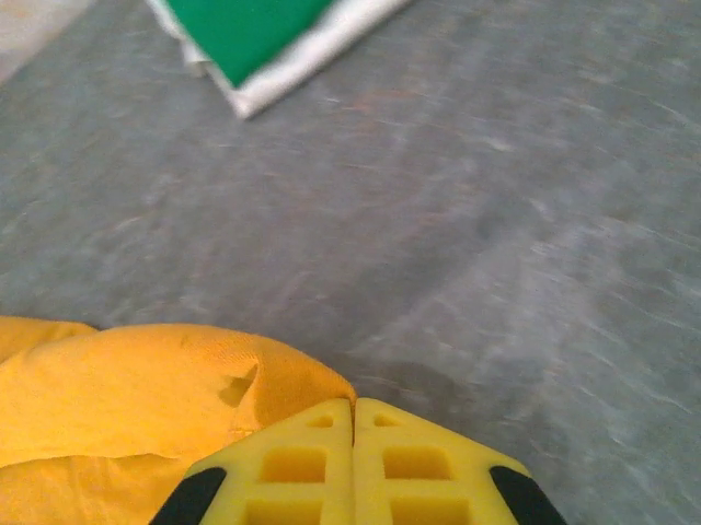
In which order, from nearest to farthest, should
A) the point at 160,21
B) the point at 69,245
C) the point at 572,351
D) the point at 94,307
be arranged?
the point at 572,351
the point at 94,307
the point at 69,245
the point at 160,21

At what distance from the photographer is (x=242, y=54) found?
254mm

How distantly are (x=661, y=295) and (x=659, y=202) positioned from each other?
0.135 feet

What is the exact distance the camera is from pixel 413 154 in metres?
0.228

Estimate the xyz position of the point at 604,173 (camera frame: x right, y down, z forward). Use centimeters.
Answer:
(11.4, -3.9, 19.4)

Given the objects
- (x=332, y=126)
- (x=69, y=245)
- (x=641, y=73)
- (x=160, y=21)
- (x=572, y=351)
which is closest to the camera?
(x=572, y=351)

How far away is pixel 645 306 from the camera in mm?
175

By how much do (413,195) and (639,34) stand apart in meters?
0.133

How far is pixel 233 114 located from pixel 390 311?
167 mm

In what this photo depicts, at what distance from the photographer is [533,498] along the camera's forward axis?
57 mm

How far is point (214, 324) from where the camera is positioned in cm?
23.9

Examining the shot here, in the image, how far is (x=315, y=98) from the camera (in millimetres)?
258

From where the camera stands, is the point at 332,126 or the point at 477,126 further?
the point at 332,126

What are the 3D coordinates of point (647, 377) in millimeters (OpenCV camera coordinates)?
(117, 47, 169)

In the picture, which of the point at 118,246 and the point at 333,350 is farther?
the point at 118,246

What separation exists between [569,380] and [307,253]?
0.454ft

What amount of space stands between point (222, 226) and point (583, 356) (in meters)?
0.200

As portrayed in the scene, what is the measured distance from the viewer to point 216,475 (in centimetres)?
6.2

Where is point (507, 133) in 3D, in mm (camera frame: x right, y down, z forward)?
(77, -63, 214)

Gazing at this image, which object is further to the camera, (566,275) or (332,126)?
(332,126)

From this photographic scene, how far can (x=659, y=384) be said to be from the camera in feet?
0.547

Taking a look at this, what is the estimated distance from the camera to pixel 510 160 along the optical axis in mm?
210

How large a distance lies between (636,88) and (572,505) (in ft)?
0.613
